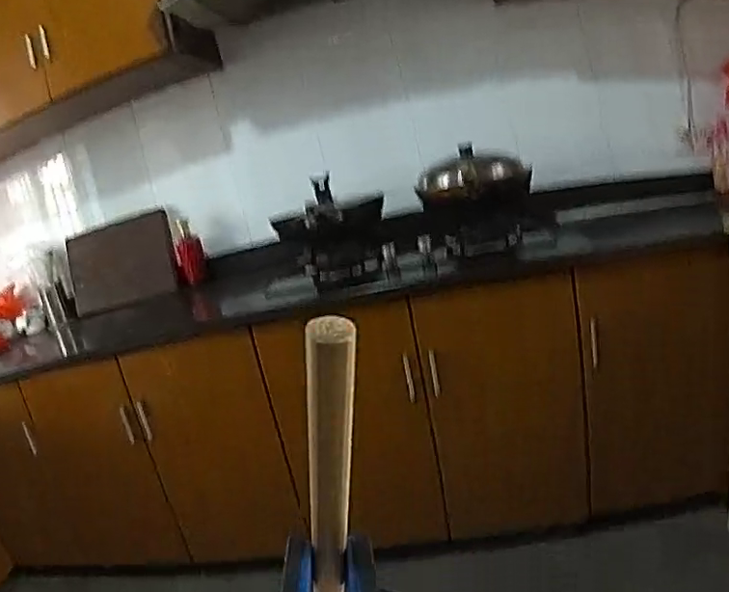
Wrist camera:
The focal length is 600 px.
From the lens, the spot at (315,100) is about 1.8 m away.
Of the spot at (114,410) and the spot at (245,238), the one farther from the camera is the spot at (245,238).
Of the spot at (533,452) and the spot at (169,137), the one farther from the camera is the spot at (169,137).
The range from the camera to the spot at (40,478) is 1.6 m.
